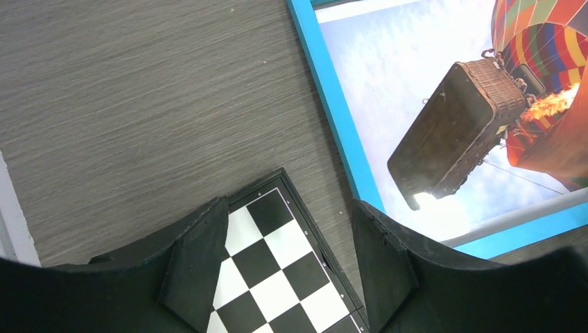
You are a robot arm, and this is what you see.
Q1. Distance of pixel 315,183 from the lens?
A1. 32.4 cm.

Q2. Tell me the distance from the viewpoint to pixel 344,148.
A2. 30.1 cm.

Q3. From where this photo was taken, how far away is pixel 82,176?
A3. 30.0 cm.

Q4. How long would a straight line from pixel 139,182 to pixel 344,148 be?
A4. 21.2 cm.

Q5. how far pixel 461,197 from pixel 435,209
A5. 3.5 cm.

Q6. Estimate depth: pixel 461,197.
A6. 33.2 cm.

